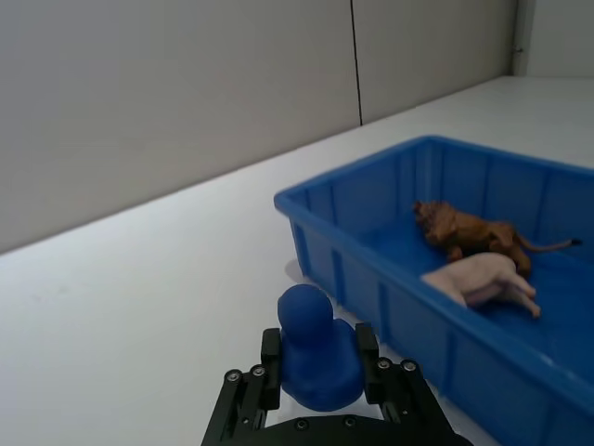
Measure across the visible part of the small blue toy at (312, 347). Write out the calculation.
Actual size: about 3.4 cm
Edges: (282, 349), (355, 345)
Size in pixels = sqrt((355 - 282)^2 + (349 - 345)^2) = 73 px
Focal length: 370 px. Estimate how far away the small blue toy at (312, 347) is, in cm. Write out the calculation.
Distance = focal length * actual size / size in pixels = 370 * 3.4 / 73 = 17.2 cm
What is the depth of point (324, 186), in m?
0.295
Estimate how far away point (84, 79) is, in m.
0.415
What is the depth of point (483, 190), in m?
0.313
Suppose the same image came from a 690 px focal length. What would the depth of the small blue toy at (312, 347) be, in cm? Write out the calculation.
Distance = focal length * actual size / size in pixels = 690 * 3.4 / 73 = 32.1 cm
